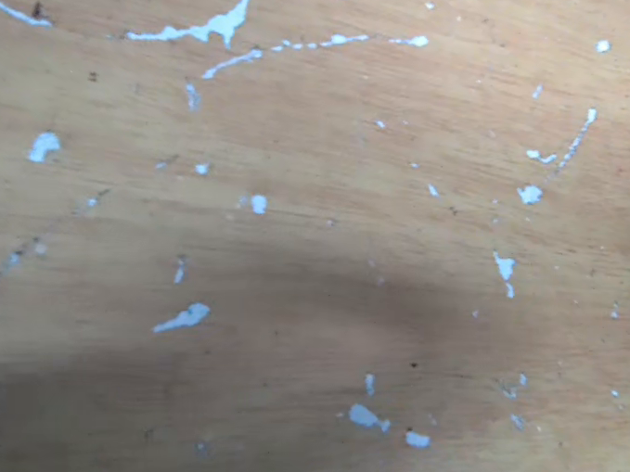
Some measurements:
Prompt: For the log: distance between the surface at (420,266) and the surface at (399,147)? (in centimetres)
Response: 3.3

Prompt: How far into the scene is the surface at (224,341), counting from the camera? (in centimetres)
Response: 15.7

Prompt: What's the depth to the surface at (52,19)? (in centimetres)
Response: 16.5

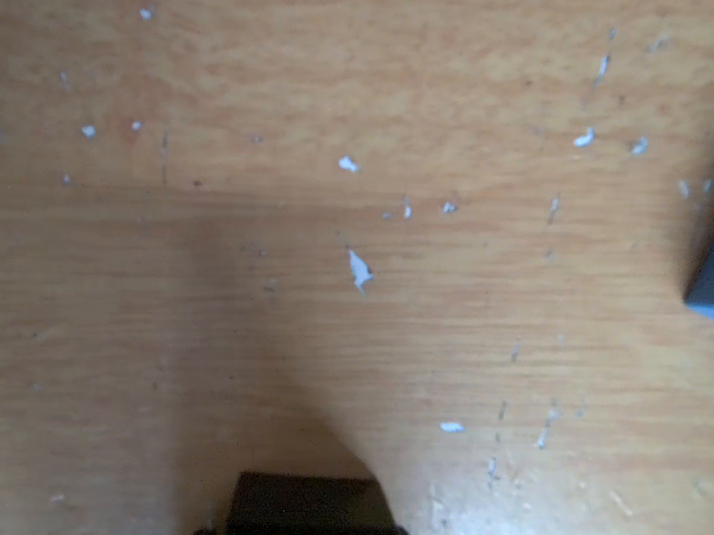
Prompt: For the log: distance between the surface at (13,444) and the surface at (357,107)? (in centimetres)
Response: 10.0

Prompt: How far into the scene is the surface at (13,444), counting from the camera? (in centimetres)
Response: 8.2

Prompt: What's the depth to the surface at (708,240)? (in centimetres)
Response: 10.7

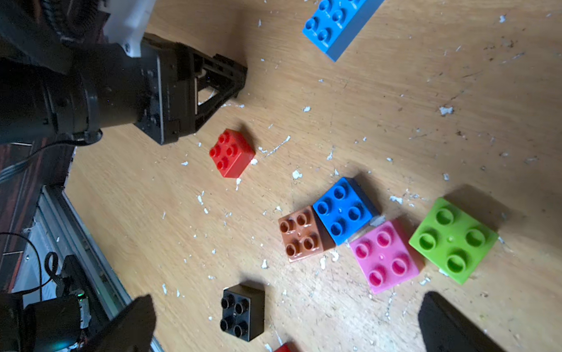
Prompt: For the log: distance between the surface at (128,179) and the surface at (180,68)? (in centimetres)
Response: 25.6

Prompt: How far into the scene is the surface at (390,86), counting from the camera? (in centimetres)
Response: 19.5

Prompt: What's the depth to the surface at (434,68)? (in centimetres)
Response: 17.9

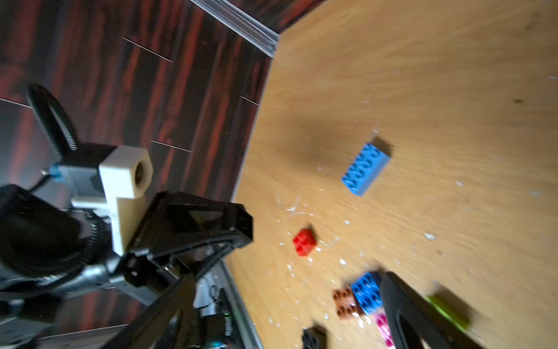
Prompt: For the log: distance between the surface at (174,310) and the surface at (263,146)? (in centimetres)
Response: 49.3

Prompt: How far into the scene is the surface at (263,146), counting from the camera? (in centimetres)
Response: 55.8

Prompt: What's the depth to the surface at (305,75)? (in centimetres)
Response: 45.8

